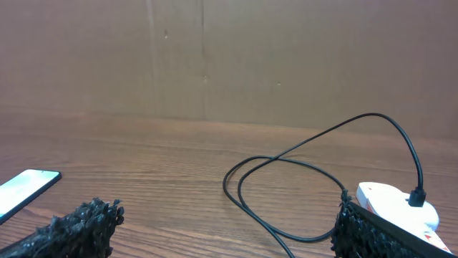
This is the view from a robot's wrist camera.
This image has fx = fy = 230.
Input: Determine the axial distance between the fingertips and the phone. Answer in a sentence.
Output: Only counting the approach direction, the phone is forward of the fingertip plane by 242mm.
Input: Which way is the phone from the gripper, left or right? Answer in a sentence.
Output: With respect to the fingers, the phone is located on the left.
